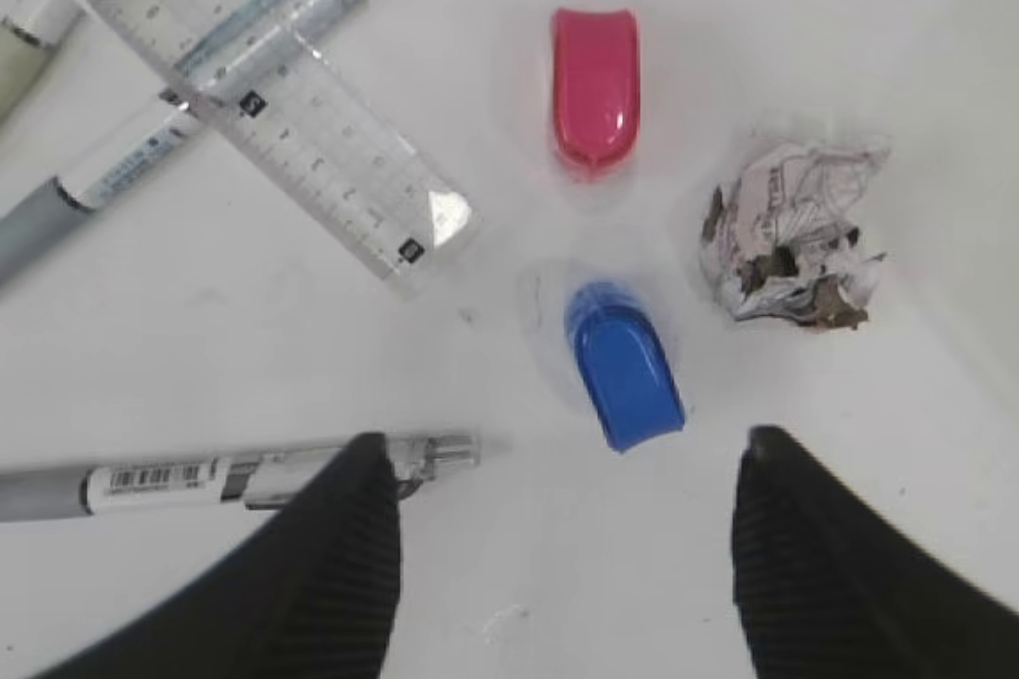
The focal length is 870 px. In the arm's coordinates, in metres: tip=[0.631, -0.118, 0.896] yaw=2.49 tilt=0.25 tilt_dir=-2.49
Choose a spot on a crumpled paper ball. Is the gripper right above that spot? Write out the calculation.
Crumpled paper ball: pixel (792, 230)
Spot straight below the gripper: (529, 297)
Gap right in the picture: about 0.056 m
Gap up in the picture: about 0.021 m
Picture right, in the arm's axes = (cos(yaw), sin(yaw)) = (cos(2.49), sin(2.49)) = (-0.795, 0.606)
Picture up, in the arm's axes = (-sin(yaw), cos(yaw)) = (-0.606, -0.795)
Move = gap right * picture right + gap up * picture up = 0.056 * (-0.795, 0.606) + 0.021 * (-0.606, -0.795) = (-0.057, 0.017) m
Goal = tip + move = (0.631, -0.118) + (-0.057, 0.017) = (0.574, -0.101) m
Length of the move = sqrt((-0.057)^2 + 0.017^2) = 0.059 m
Lined up (within 0.02 m)? 0.059 >= 0.02, so no
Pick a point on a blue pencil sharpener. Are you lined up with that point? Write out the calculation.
Blue pencil sharpener: pixel (623, 367)
Spot straight below the gripper: (529, 297)
Gap right in the picture: about 0.018 m
Gap up in the picture: about -0.007 m
Picture right, in the arm's axes = (cos(yaw), sin(yaw)) = (cos(2.49), sin(2.49)) = (-0.795, 0.606)
Picture up, in the arm's axes = (-sin(yaw), cos(yaw)) = (-0.606, -0.795)
Move = gap right * picture right + gap up * picture up = 0.018 * (-0.795, 0.606) + (-0.007) * (-0.606, -0.795) = (-0.010, 0.016) m
Goal = tip + move = (0.631, -0.118) + (-0.010, 0.016) = (0.621, -0.102) m
Length of the move = sqrt((-0.010)^2 + 0.016^2) = 0.019 m
Lined up (within 0.02 m)? 0.019 < 0.02, so yes
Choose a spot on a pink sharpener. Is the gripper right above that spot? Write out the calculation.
Pink sharpener: pixel (593, 86)
Spot straight below the gripper: (529, 297)
Gap right in the picture: about 0.012 m
Gap up in the picture: about 0.052 m
Picture right, in the arm's axes = (cos(yaw), sin(yaw)) = (cos(2.49), sin(2.49)) = (-0.795, 0.606)
Picture up, in the arm's axes = (-sin(yaw), cos(yaw)) = (-0.606, -0.795)
Move = gap right * picture right + gap up * picture up = 0.012 * (-0.795, 0.606) + 0.052 * (-0.606, -0.795) = (-0.041, -0.034) m
Goal = tip + move = (0.631, -0.118) + (-0.041, -0.034) = (0.590, -0.152) m
Length of the move = sqrt((-0.041)^2 + (-0.034)^2) = 0.053 m
Lined up (within 0.02 m)? 0.053 >= 0.02, so no
